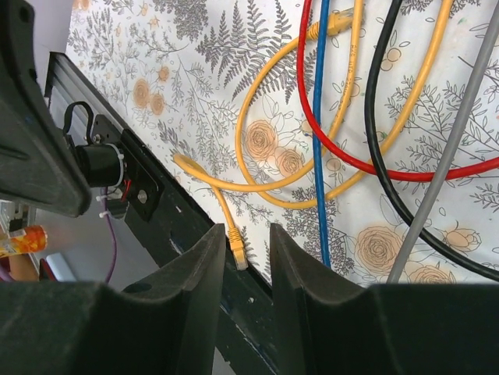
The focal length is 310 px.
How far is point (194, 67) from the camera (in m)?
0.348
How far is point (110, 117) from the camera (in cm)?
48.3
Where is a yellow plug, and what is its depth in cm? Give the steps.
Pixel: (236, 242)
Edge pixels: (232, 227), (243, 270)
Apparent size = √((243 − 232)² + (270 − 227)²) = 44 px
Real size ≈ 4.6 cm
Distance = focal length × real size ÷ apparent size = 310 × 4.6 ÷ 44 = 32.4 cm
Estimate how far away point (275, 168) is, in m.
0.295
